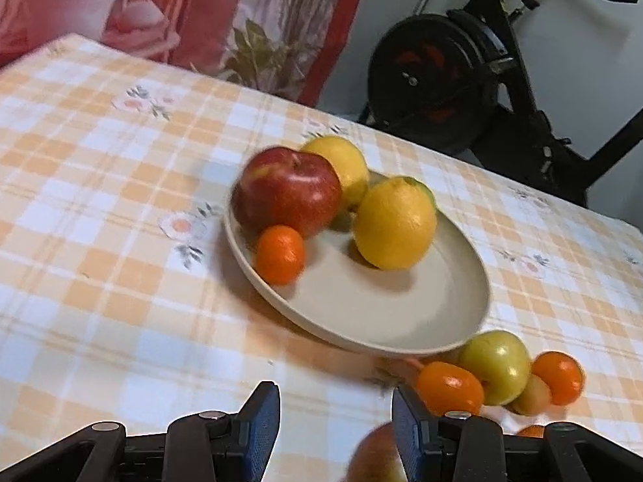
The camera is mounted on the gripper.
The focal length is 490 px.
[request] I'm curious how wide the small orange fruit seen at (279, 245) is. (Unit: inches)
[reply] 1.1 inches
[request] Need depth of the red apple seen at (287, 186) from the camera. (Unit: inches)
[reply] 11.4 inches
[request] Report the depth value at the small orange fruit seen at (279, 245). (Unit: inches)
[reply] 11.0 inches
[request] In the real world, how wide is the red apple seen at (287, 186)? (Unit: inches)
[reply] 2.6 inches
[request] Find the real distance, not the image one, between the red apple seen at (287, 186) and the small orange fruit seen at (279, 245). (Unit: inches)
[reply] 1.5 inches
